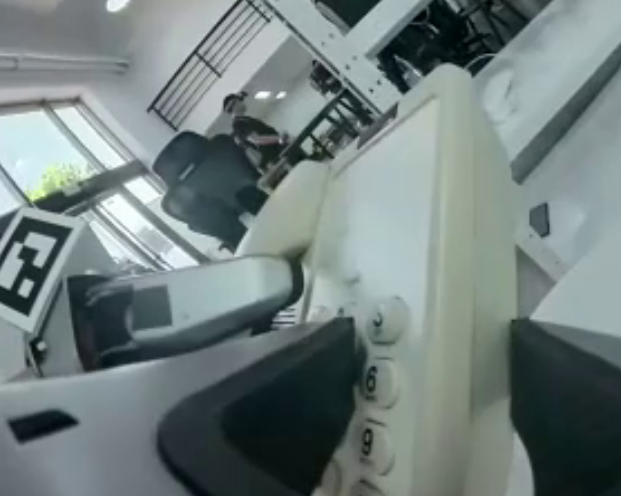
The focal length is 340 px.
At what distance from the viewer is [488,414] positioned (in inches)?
3.38

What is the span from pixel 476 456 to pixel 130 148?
7.28m

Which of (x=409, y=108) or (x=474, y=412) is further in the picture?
(x=409, y=108)

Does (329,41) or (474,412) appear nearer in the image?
(474,412)

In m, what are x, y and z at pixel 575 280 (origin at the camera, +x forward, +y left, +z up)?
(0.298, -0.279, -0.052)

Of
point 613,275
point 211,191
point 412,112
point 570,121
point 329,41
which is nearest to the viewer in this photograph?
point 412,112

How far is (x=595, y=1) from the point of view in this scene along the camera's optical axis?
55.1 cm

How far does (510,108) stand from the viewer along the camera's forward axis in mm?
586

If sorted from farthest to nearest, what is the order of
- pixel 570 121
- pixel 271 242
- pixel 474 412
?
1. pixel 570 121
2. pixel 271 242
3. pixel 474 412

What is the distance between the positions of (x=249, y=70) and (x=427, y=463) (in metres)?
7.27

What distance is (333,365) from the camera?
9.8cm

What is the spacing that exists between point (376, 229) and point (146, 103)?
26.460ft

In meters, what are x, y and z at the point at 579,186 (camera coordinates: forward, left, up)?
(0.876, -0.888, 0.166)

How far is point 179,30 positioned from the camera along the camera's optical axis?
19.368ft

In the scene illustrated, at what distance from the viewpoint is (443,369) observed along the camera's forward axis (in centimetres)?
8.4

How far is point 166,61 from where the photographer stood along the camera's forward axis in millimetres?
6260

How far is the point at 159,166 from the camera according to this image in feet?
5.75

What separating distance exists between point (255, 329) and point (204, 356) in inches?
3.25

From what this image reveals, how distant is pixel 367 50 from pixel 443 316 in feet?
1.92

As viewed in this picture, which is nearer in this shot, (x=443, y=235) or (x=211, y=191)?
(x=443, y=235)

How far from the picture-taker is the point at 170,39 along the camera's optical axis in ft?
19.72

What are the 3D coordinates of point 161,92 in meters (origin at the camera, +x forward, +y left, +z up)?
(6.678, 3.252, 2.993)

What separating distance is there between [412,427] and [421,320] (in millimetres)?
29
